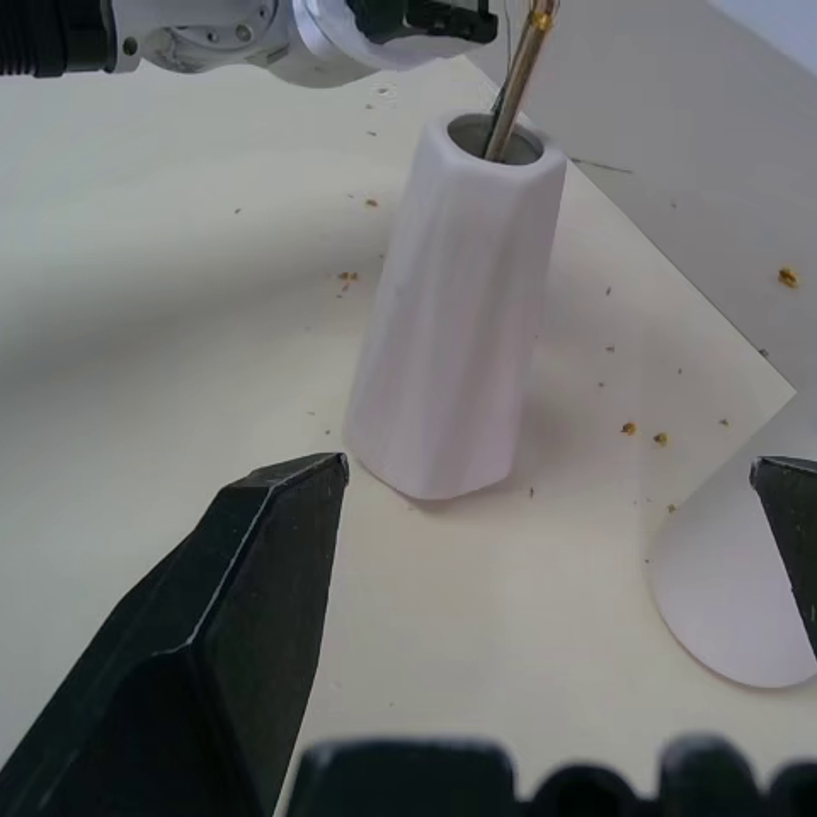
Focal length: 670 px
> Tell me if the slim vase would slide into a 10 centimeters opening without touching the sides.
yes
